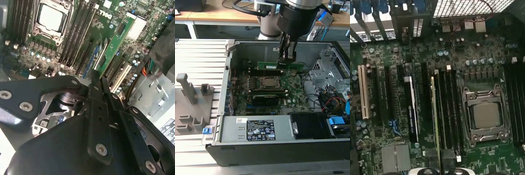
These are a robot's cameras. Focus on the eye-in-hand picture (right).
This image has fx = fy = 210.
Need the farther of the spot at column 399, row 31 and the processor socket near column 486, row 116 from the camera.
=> processor socket near column 486, row 116
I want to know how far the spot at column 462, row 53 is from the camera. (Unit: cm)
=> 36.0
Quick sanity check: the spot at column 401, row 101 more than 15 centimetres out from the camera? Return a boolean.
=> true
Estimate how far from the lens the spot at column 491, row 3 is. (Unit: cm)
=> 28.7
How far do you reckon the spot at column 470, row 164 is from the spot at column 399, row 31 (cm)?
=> 24.7
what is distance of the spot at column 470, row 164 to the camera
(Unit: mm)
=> 357
